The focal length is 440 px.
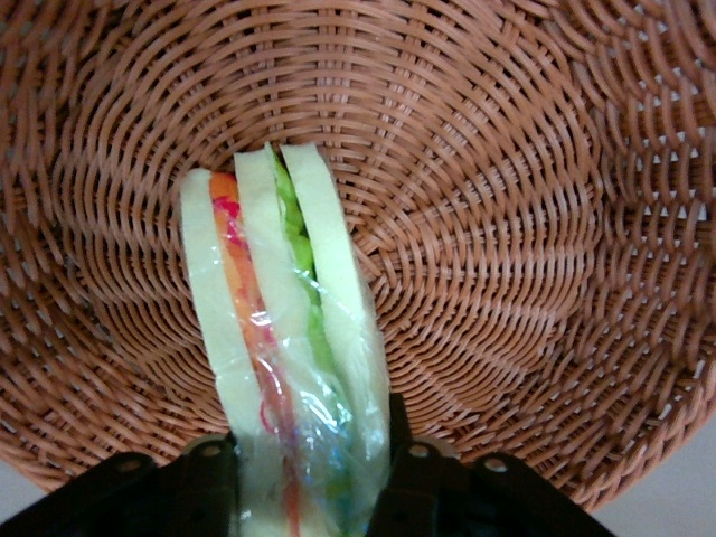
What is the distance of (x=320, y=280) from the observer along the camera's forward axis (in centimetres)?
12.8

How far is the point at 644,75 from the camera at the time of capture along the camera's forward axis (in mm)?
130

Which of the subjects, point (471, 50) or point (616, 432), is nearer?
point (471, 50)

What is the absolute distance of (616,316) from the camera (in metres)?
0.176

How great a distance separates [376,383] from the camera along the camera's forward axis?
0.124 metres

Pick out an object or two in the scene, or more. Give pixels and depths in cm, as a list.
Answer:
- sandwich [279, 337]: 12.3 cm
- basket [536, 223]: 16.9 cm

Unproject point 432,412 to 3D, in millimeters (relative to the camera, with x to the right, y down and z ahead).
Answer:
(35, 69, 216)

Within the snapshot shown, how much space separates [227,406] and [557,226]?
137 mm

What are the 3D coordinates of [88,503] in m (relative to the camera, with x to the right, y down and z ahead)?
(-0.059, 0.050, 0.094)

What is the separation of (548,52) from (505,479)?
132 mm

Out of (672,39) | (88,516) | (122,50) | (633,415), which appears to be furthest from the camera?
(633,415)

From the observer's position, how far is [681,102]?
0.416 feet

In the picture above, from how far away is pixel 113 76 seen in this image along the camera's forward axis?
0.146 metres

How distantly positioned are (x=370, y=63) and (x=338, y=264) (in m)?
0.070

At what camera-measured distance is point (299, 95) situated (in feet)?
0.492

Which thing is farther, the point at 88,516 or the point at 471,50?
the point at 471,50

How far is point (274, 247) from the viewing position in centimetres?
12.9

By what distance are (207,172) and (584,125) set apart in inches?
5.22
